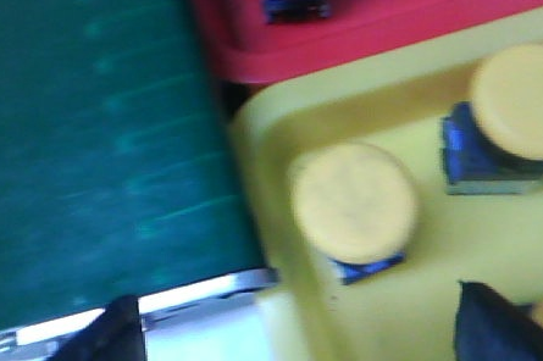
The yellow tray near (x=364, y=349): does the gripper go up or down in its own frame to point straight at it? Down.
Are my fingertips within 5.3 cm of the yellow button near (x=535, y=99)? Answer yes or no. No.
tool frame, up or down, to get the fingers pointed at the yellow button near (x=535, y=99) Up.
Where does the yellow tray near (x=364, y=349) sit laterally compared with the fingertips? Right by 2.6 cm.
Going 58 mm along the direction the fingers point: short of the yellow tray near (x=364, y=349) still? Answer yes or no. Yes.
